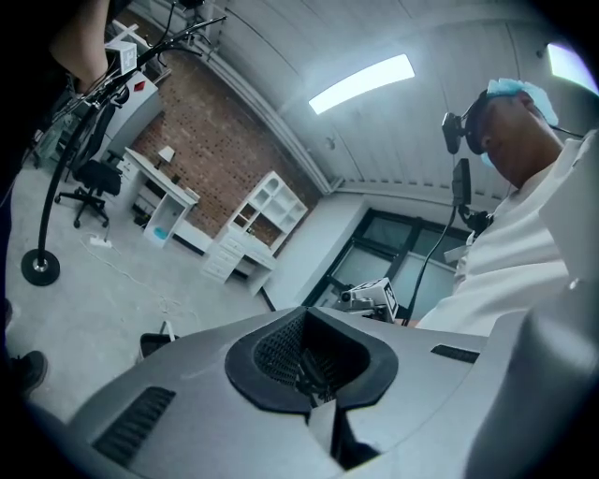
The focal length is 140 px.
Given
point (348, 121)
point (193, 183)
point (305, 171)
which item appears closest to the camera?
point (348, 121)

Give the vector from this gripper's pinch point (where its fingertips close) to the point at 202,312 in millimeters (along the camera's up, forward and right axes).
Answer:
(-680, 1041, -1008)

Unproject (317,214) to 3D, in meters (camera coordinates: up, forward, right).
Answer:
(0.524, 3.007, 0.328)

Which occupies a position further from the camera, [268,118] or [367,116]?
[268,118]

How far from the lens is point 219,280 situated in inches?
74.31

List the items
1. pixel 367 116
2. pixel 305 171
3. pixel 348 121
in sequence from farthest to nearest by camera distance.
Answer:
pixel 305 171
pixel 348 121
pixel 367 116

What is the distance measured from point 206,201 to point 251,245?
1.091m

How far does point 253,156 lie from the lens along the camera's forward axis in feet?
7.286

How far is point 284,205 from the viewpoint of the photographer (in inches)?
100.67

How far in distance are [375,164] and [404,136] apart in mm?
704

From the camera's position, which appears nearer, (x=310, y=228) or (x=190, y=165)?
(x=190, y=165)

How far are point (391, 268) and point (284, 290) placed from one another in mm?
1718

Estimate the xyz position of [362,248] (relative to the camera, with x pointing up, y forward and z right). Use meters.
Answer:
(-0.160, 2.268, 1.011)

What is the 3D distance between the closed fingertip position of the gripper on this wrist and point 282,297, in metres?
2.430

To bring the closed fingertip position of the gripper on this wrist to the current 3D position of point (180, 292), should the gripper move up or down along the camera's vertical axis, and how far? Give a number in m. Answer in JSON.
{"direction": "down", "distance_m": 0.490}

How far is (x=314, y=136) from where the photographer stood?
2.252m

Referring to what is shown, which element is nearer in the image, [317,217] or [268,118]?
[268,118]

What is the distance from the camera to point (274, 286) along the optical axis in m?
2.570

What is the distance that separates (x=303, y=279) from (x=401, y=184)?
218.7 cm

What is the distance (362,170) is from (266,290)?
2890 millimetres

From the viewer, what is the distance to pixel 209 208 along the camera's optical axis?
208.5 centimetres

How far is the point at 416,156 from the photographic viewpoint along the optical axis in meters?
1.368

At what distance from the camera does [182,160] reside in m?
1.640

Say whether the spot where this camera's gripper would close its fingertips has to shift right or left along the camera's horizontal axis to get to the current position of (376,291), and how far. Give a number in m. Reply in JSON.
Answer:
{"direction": "right", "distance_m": 0.118}

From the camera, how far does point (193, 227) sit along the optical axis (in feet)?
6.520

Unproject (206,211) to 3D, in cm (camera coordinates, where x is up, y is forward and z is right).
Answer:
(45.3, 207.6, -160.4)

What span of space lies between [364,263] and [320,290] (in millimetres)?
889
